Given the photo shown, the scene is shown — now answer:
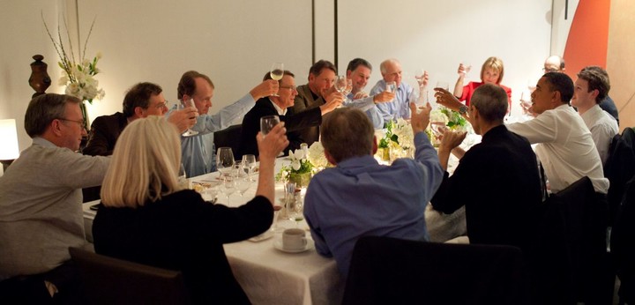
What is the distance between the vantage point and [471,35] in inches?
331

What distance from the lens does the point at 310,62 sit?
6723mm

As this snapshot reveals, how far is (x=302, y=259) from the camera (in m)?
2.13

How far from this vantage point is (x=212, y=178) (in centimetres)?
349

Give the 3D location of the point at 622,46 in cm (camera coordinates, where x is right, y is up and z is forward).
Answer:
(358, 125, 698)

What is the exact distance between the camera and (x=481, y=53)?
28.0 ft

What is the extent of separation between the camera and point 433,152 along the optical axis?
2330 millimetres

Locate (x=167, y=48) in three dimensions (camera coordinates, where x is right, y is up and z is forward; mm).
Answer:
(-1418, 985, 5605)

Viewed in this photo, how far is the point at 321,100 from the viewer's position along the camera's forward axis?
16.1ft

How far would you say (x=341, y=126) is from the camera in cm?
209

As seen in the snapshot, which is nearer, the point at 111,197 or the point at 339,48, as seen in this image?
the point at 111,197

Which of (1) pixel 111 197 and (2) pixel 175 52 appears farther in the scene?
(2) pixel 175 52

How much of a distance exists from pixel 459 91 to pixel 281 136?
195 inches

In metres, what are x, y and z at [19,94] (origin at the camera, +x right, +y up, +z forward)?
(-2.48, 0.48, 4.95)

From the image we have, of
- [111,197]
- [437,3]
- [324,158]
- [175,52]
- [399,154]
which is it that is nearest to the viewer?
[111,197]

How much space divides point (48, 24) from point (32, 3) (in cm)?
23

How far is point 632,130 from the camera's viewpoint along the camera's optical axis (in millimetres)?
3793

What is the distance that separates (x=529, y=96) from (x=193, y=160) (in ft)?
10.2

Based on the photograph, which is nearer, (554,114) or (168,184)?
(168,184)

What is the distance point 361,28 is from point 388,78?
1.46m

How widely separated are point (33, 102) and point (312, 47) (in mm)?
4417

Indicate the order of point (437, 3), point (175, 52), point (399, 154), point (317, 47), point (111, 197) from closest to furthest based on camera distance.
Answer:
point (111, 197)
point (399, 154)
point (175, 52)
point (317, 47)
point (437, 3)

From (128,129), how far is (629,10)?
6.72 meters
